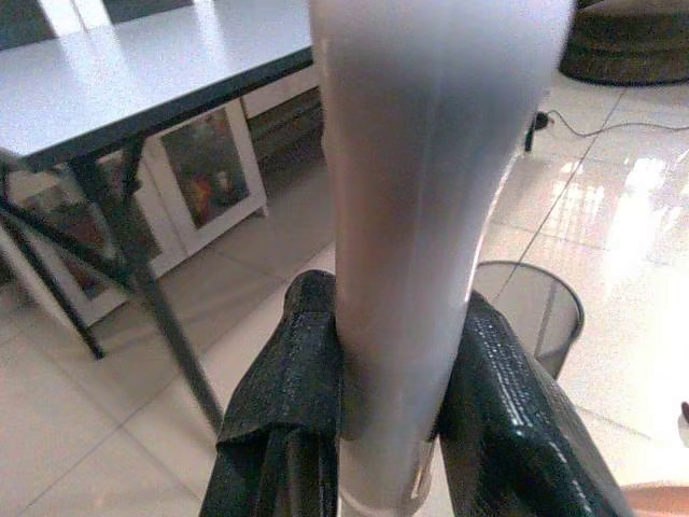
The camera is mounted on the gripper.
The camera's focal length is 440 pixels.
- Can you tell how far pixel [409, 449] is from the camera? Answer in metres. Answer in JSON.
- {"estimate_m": 0.080}
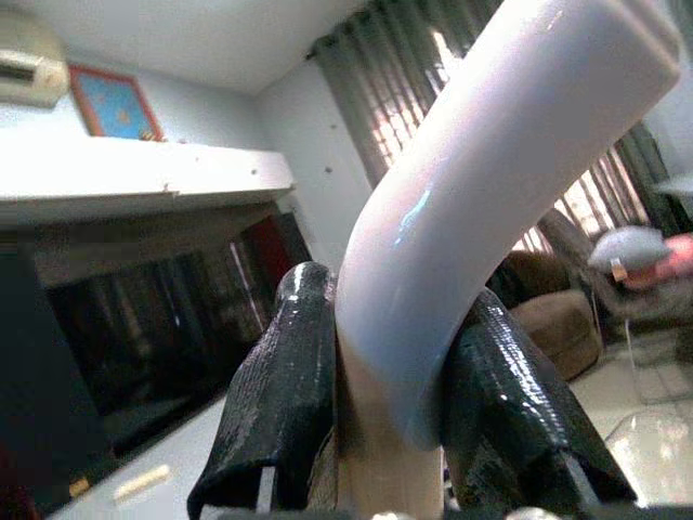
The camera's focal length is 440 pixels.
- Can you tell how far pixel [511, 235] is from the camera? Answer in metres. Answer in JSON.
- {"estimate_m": 0.065}
